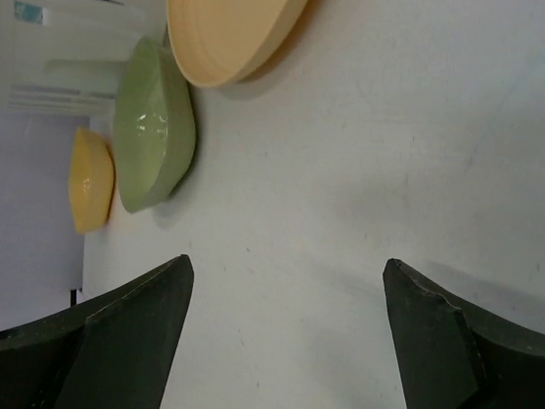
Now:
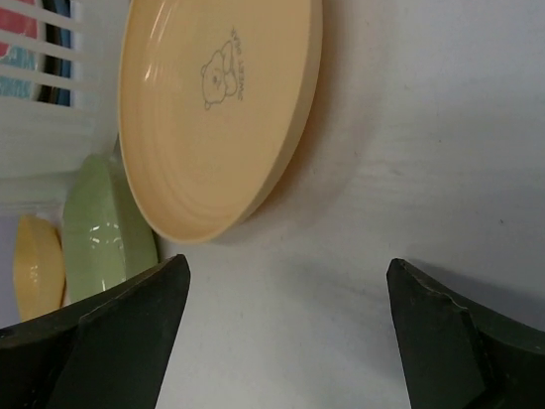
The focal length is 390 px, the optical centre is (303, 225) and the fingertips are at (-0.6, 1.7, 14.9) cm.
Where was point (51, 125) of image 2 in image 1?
[107, 10]
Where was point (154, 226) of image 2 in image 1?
[190, 79]
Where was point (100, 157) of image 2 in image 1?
[151, 40]
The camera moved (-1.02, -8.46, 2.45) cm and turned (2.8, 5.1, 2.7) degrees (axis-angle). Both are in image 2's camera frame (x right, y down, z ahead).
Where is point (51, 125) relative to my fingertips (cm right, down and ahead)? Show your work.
Same point in image 1: (107, 10)
Lens distortion: small
With the camera's turn undone = (107, 10) rotated by (-2.8, -5.1, -2.7) degrees = (57, 34)
Parallax in y = 34 - 125 = -91 px
Pixels from centre = 34 - 225 = -191 px
Depth = (focal length × move down - pixels from centre × move ahead) / parallax = (390 × (-8.46) - (-191) × 2.45) / (-91) = (-3299.4 - (-467.95)) / (-91) = -2831.45 / (-91) = 31.1 cm
Right of the camera ≈ -20.5 cm
Down from the camera ≈ -8.1 cm
From the fingertips = (right, down, depth) - fingertips = (-20.5, -8.1, 31.1) - (-0.6, 1.7, 14.9) = (-19.9, -9.8, 16.2) cm
Would closing now pinch that exact spot? no
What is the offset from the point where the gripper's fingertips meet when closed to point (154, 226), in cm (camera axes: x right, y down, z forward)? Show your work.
Same point in image 1: (190, 79)
Lens distortion: small
With the camera's turn undone = (190, 79) rotated by (-2.8, -5.1, -2.7) degrees = (147, 103)
Parallax in y = 103 - 226 = -123 px
Pixels from centre = 103 - 225 = -122 px
Depth = (focal length × move down - pixels from centre × move ahead) / parallax = (390 × (-8.46) - (-122) × 2.45) / (-123) = (-3299.4 - (-298.9)) / (-123) = -3000.5 / (-123) = 24.4 cm
Right of the camera = (x - centre x) × depth / focal length = (154 - 303) × 24.4 / 390 = -9.3 cm
Down from the camera = (y - centre y) × depth / focal length = (226 - 225) × 24.4 / 390 = 0.1 cm
From the fingertips = (right, down, depth) - fingertips = (-9.3, 0.1, 24.4) - (-0.6, 1.7, 14.9) = (-8.7, -1.6, 9.5) cm
Would closing now pinch that exact spot? no
